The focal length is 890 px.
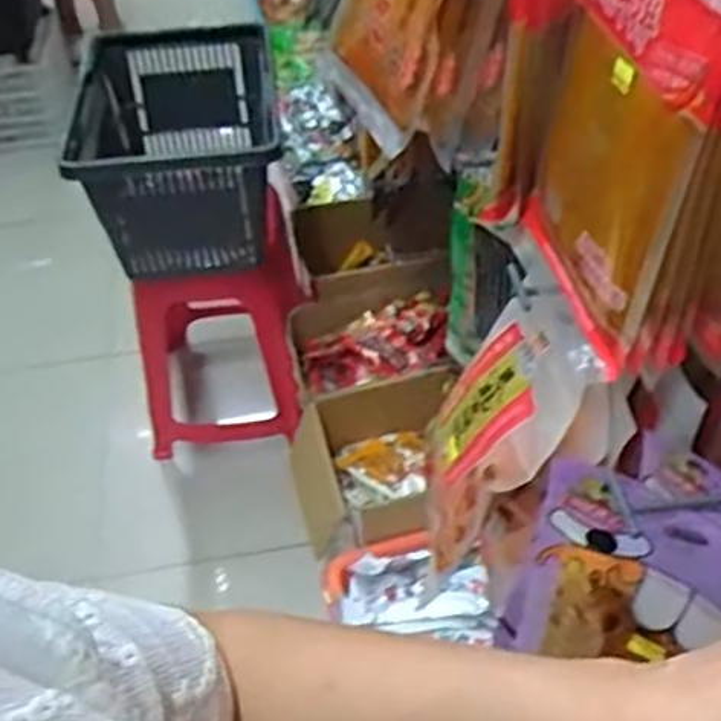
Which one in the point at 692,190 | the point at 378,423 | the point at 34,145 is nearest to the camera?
the point at 692,190

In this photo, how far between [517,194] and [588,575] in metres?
0.261

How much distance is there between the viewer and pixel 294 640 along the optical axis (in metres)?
0.379

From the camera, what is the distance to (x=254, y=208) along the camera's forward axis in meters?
1.370

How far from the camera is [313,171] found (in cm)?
193.5

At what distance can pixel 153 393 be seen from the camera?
1725mm

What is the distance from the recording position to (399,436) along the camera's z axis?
1.466m

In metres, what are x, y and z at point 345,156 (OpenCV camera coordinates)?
(-0.031, -0.440, 1.915)

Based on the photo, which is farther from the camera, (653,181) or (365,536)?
(365,536)

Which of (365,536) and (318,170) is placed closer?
(365,536)

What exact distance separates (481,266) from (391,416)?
68.6cm

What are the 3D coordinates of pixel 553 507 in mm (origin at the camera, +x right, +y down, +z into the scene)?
(117, 90, 537)

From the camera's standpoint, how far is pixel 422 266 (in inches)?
62.60

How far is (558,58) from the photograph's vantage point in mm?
540

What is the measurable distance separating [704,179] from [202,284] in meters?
1.171

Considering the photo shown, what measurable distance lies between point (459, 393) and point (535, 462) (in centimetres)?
12.0

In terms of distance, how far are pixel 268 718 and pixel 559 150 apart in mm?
375

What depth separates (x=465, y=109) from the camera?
2.218 feet

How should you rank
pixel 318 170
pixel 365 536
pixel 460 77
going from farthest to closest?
pixel 318 170
pixel 365 536
pixel 460 77

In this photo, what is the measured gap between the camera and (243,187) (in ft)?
4.381

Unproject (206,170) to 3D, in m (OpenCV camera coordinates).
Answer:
(-0.231, -0.286, 1.340)

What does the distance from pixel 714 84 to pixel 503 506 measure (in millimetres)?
394

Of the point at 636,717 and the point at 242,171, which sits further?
the point at 242,171
